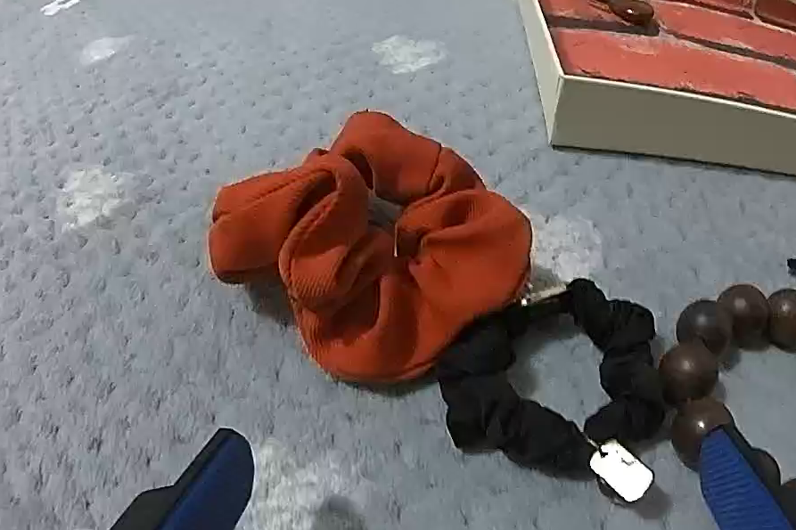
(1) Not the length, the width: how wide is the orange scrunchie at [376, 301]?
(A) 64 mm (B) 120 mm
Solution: (A)
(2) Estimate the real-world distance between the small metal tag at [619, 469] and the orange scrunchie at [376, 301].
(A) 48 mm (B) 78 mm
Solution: (B)
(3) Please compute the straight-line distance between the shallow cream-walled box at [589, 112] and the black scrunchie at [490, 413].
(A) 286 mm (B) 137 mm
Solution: (B)
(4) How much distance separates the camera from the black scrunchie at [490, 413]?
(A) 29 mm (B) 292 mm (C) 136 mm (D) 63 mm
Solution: (C)
